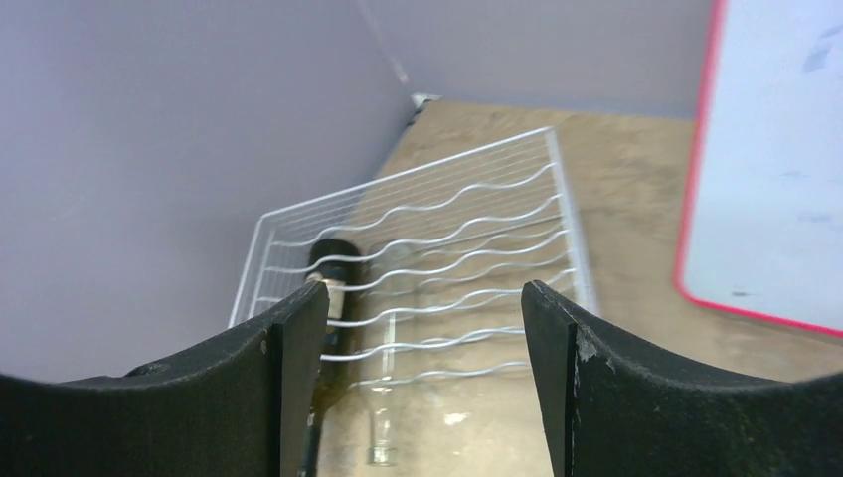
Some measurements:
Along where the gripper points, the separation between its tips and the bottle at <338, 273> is 23.7 cm.
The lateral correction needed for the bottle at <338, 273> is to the left.
